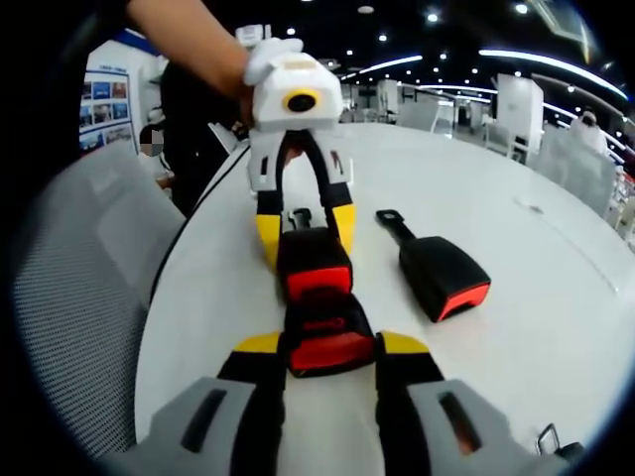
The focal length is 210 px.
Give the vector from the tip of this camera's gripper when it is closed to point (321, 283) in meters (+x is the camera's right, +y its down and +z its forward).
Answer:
(-0.006, -0.035, 0.012)

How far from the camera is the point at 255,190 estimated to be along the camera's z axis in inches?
6.74

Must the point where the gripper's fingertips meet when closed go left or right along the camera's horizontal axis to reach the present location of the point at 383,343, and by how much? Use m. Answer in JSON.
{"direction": "right", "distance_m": 0.026}

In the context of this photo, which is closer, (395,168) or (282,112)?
(282,112)

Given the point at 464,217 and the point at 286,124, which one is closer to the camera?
the point at 286,124

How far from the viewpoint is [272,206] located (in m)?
0.170

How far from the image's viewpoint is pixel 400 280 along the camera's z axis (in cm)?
16.3

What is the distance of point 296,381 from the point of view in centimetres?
10.4

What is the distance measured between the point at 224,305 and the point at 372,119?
5489 millimetres

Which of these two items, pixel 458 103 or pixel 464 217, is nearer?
pixel 464 217

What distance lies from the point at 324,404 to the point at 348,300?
66 millimetres

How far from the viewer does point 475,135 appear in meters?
3.752

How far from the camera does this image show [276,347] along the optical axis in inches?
3.57

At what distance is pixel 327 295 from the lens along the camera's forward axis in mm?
132

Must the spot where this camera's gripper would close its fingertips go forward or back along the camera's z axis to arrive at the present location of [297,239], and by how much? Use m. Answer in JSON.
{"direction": "forward", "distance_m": 0.048}

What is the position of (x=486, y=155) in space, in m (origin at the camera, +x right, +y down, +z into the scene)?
(0.664, -0.360, 0.611)

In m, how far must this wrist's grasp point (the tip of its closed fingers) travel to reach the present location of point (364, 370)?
0.031

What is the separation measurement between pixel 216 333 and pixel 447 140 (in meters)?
1.136

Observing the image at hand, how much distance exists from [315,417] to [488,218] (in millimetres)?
309

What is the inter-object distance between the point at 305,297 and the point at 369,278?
6.2cm

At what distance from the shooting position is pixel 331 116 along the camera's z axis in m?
0.154

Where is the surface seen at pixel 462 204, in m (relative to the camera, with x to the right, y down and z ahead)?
(0.210, -0.058, 0.265)

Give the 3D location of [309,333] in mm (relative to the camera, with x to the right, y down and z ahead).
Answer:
(-8, 48, 104)

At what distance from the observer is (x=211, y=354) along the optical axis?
117 millimetres

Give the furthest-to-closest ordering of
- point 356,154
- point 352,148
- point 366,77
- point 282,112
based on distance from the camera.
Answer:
point 366,77 > point 352,148 > point 356,154 > point 282,112

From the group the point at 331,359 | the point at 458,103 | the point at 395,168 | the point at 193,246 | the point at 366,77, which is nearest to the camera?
the point at 331,359

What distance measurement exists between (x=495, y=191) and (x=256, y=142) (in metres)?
0.431
